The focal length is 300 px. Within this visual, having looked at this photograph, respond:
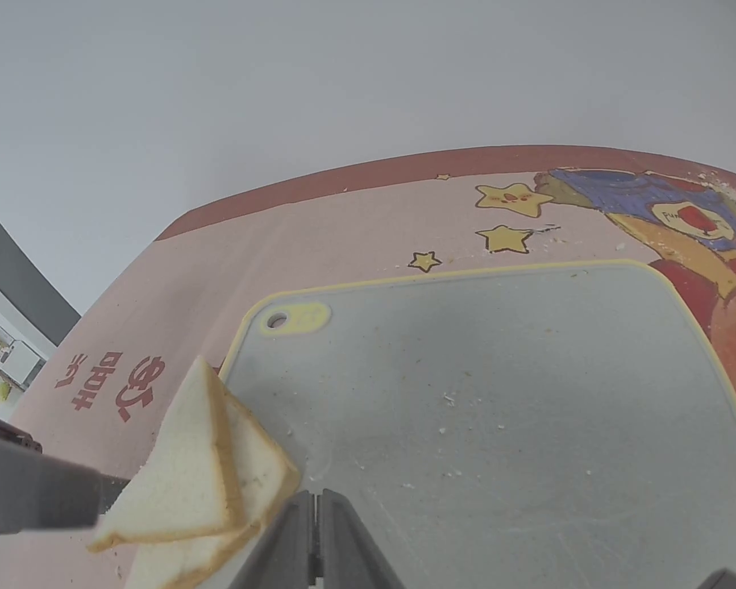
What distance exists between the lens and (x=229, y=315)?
196mm

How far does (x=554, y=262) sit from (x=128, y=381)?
30.3 cm

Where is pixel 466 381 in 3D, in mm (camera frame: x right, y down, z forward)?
(43, 36, 121)

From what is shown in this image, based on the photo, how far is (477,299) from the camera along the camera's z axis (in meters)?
0.157

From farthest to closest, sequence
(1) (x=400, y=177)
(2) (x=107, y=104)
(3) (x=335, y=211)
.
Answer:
(2) (x=107, y=104)
(1) (x=400, y=177)
(3) (x=335, y=211)

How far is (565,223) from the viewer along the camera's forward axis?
0.664ft

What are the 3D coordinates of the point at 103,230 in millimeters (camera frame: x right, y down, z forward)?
(-615, -182, 535)

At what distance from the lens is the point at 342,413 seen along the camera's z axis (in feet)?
0.393

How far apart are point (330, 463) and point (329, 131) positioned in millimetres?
397

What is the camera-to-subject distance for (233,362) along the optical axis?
15.6 centimetres

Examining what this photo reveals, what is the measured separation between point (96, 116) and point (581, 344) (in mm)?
720

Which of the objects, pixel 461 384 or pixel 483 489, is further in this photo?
pixel 461 384

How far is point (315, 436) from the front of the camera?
0.371 feet

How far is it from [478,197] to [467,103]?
16.6cm

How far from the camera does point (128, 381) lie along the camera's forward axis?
0.167m

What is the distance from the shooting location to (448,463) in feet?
0.314

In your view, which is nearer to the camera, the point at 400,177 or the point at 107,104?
the point at 400,177

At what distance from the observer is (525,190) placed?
0.251 metres

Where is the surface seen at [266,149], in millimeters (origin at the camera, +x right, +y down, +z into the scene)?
(-140, -217, 399)

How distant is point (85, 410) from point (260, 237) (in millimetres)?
226

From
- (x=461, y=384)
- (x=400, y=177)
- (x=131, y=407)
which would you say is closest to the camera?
(x=461, y=384)

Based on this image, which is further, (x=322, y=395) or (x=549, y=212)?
(x=549, y=212)

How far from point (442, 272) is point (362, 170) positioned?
0.807 feet
